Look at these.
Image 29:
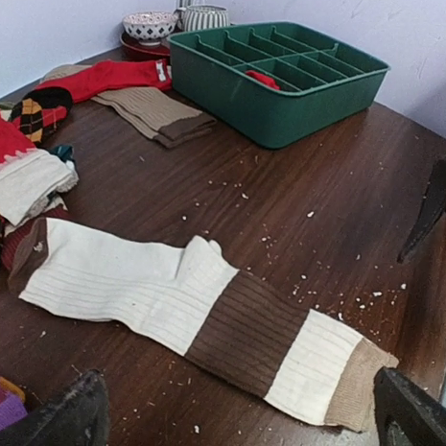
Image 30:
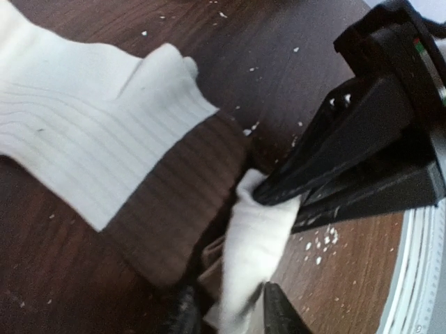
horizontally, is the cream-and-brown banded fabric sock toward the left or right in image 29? right
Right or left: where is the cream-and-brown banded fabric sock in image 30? left
